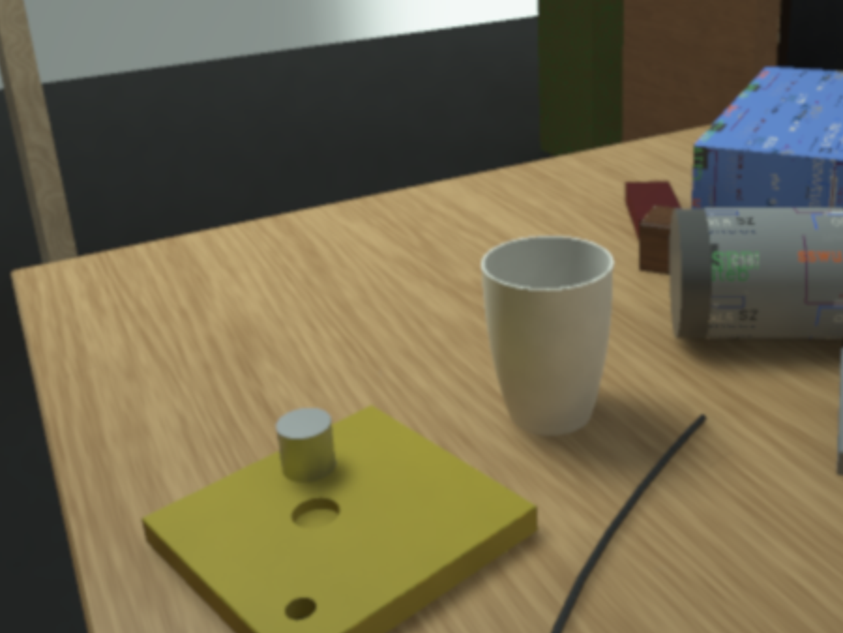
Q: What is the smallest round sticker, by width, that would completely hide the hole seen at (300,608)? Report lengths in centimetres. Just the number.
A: 1.1
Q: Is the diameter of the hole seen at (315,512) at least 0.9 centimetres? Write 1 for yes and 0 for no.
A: 1
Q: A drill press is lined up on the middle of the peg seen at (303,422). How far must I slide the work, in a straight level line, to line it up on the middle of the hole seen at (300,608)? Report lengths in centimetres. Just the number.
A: 8.4
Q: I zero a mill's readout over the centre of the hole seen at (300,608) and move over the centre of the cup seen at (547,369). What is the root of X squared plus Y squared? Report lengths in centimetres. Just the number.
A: 16.6
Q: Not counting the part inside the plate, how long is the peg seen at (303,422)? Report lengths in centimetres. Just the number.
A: 2.2
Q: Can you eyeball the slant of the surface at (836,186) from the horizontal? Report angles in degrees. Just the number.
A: 90
